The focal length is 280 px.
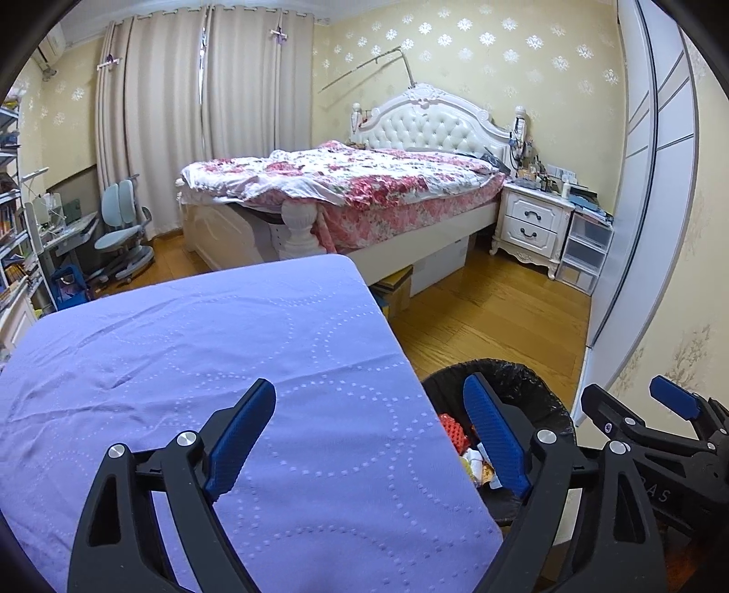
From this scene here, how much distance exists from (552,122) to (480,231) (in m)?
1.16

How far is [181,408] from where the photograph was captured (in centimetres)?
20.4

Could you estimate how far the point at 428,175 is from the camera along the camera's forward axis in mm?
1102

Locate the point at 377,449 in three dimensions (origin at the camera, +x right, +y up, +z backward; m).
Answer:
(0.008, -0.104, -0.186)

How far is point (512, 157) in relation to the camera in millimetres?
1758

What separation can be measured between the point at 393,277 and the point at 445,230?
1.400 ft

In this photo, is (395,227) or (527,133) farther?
(527,133)

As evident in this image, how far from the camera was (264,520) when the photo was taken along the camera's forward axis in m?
0.14

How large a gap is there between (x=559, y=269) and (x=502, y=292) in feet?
1.97

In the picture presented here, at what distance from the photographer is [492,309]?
4.488 ft

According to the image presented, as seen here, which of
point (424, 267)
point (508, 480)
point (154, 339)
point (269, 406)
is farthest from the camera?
point (424, 267)

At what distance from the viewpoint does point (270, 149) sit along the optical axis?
2.66 meters

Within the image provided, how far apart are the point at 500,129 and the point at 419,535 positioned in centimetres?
248.7

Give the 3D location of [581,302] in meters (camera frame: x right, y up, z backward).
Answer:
(1.407, 0.032, -1.436)

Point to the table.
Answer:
[182, 342]

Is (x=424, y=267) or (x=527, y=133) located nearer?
(x=424, y=267)

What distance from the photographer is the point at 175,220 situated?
7.419 feet

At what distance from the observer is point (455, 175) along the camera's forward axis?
4.182 ft
